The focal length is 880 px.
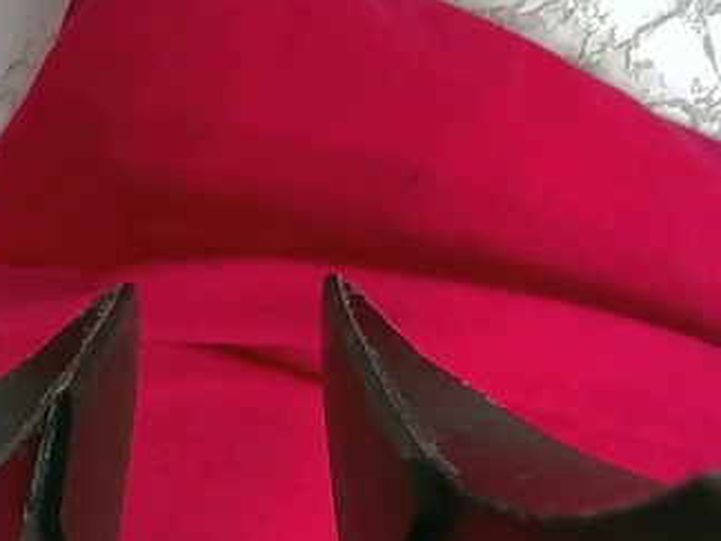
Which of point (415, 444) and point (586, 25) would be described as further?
point (586, 25)

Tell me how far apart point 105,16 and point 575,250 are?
13.8cm

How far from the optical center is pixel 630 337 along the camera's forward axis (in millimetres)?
250

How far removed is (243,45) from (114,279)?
0.192ft

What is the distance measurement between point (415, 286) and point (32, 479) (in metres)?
0.150

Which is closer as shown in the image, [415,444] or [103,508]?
[415,444]

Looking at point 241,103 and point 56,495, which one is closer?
point 56,495

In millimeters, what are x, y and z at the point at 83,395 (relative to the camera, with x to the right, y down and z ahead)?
(-30, 14, 94)

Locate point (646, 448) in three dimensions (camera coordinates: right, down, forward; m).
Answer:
(0.082, 0.051, 0.272)

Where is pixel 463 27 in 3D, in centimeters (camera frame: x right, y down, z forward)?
(2.3, -5.4, 19.7)

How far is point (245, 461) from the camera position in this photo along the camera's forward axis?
0.222 metres

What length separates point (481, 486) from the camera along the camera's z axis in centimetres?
7.2

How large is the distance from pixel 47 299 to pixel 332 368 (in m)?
0.080

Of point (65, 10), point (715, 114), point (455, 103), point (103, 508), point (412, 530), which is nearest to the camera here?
point (412, 530)

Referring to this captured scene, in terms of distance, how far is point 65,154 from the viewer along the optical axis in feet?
0.562

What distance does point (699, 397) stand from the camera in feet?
0.881

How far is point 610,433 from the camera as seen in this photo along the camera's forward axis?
0.867 feet

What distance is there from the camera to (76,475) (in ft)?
0.292

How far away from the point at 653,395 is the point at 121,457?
18.0 cm

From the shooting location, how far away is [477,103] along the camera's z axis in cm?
20.7

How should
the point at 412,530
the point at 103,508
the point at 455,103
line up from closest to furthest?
1. the point at 412,530
2. the point at 103,508
3. the point at 455,103

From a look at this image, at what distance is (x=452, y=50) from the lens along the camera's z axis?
19.7cm

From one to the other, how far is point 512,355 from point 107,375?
0.146 m
